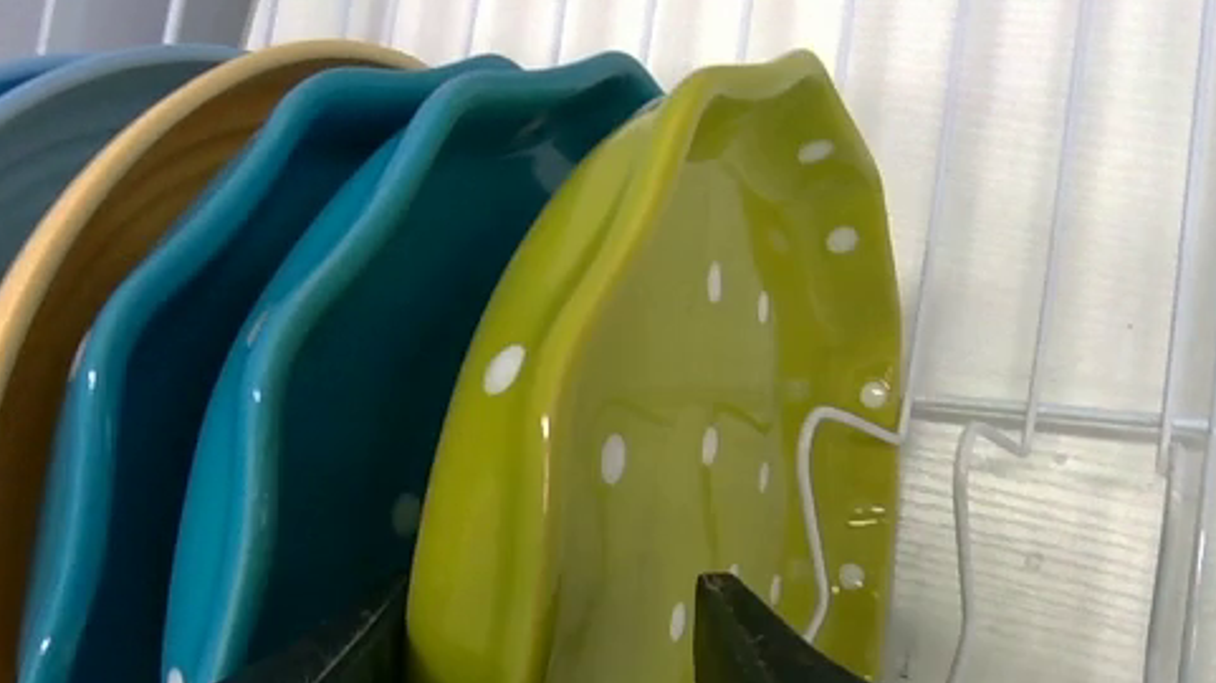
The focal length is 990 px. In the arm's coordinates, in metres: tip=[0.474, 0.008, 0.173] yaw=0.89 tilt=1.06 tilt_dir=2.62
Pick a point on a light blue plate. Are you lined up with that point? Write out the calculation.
Light blue plate: at (147, 363)
Where the gripper would land if lowered vertically: (564, 591)
Error right in the image ≈ -0.044 m
Error up in the image ≈ 0.029 m
Image right, in the arm's axes = (cos(yaw), sin(yaw)) = (cos(0.89), sin(0.89)) = (0.629, 0.777)
Image up, in the arm's axes = (-sin(yaw), cos(yaw)) = (-0.777, 0.629)
Move = error right * image right + error up * image up = -0.044 * (0.629, 0.777) + 0.029 * (-0.777, 0.629) = (-0.050, -0.016) m
Target = tip + move = (0.474, 0.008) + (-0.050, -0.016) = (0.424, -0.008) m
Length of the move = sqrt((-0.050)^2 + (-0.016)^2) = 0.052 m
Lined up (within 0.02 m)? 0.052 >= 0.02, so no
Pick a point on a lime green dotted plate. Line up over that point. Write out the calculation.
Lime green dotted plate: at (699, 297)
Where the gripper would land if lowered vertically: (564, 591)
Error right in the image ≈ 0.016 m
Error up in the image ≈ 0.054 m
Image right, in the arm's axes = (cos(yaw), sin(yaw)) = (cos(0.89), sin(0.89)) = (0.629, 0.777)
Image up, in the arm's axes = (-sin(yaw), cos(yaw)) = (-0.777, 0.629)
Move = error right * image right + error up * image up = 0.016 * (0.629, 0.777) + 0.054 * (-0.777, 0.629) = (-0.032, 0.046) m
Target = tip + move = (0.474, 0.008) + (-0.032, 0.046) = (0.442, 0.054) m
Length of the move = sqrt((-0.032)^2 + 0.046^2) = 0.056 m
Lined up before the move (within 0.02 m)? 0.056 >= 0.02, so no
